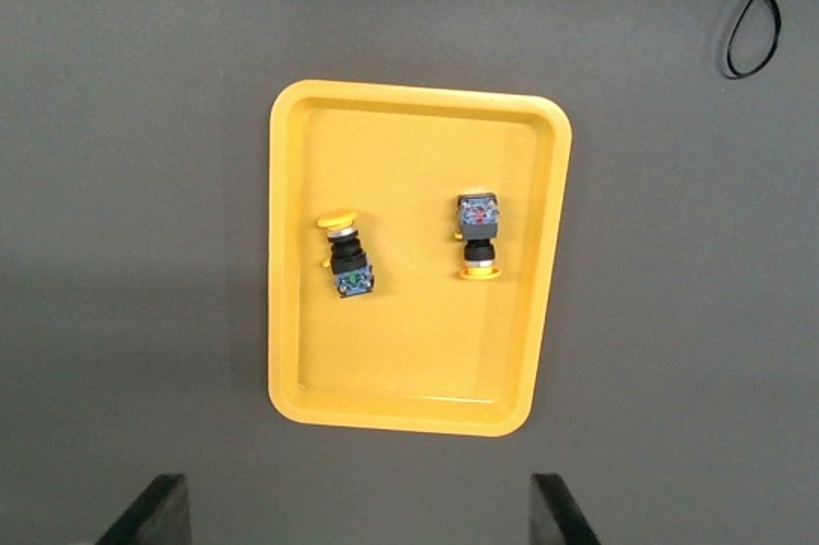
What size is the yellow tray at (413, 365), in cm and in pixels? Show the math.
Real size ~ 33.0 cm
Opposite edges: (397, 429), (423, 90)
Size in the image = sqrt((423 - 397)**2 + (429 - 90)**2) = 340 px
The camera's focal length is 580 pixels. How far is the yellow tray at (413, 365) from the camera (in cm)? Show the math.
Distance from the camera = focal length * real size / size in the image = 580 * 33.0 / 340 = 56.3 cm
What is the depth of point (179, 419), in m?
0.632
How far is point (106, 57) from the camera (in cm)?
52.8
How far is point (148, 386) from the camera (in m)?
0.622
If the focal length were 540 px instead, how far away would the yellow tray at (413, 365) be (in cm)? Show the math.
Distance from the camera = focal length * real size / size in the image = 540 * 33.0 / 340 = 52.4 cm
